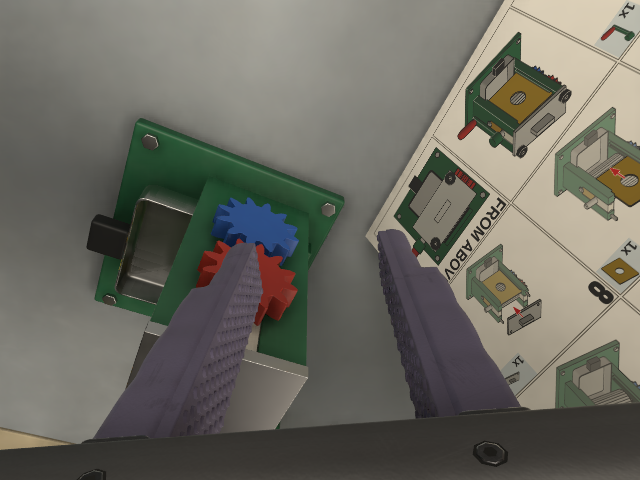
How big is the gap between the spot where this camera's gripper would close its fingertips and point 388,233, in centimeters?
3.4

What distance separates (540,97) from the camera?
305mm

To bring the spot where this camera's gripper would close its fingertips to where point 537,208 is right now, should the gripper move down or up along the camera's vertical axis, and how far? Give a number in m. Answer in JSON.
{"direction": "up", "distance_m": 0.030}

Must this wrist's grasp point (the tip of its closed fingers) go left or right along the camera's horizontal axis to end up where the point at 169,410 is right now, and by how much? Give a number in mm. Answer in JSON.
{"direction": "left", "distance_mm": 32}

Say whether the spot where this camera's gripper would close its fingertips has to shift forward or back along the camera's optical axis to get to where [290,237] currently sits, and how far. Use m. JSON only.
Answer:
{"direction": "forward", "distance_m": 0.125}

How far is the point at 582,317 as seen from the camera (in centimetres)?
28.5

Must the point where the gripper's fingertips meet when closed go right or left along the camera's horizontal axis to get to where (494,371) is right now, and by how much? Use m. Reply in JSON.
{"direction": "right", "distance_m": 0.038}

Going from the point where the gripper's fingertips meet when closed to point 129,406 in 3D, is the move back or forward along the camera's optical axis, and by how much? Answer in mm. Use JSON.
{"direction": "back", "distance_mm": 105}

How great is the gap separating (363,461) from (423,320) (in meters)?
0.06

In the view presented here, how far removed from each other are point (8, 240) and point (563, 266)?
18.22 inches

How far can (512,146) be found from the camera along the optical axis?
321mm

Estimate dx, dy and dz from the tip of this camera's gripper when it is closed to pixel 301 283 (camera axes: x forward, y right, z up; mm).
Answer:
(121, -12, -20)

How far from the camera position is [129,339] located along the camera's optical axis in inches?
20.19

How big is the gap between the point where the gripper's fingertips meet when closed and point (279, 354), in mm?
86

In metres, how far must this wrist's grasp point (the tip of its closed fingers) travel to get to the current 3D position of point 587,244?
0.18

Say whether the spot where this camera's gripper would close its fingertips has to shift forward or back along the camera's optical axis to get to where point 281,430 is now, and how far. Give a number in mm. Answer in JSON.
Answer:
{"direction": "back", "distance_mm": 132}

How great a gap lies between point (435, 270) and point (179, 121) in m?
0.29

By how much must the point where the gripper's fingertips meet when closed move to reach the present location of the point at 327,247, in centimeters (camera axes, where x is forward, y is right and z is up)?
(23.9, 0.8, 0.3)

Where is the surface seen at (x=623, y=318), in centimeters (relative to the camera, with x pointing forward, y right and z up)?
(26.8, 17.1, -4.4)

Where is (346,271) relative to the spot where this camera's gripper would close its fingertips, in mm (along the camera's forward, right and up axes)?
(256, 26, -21)
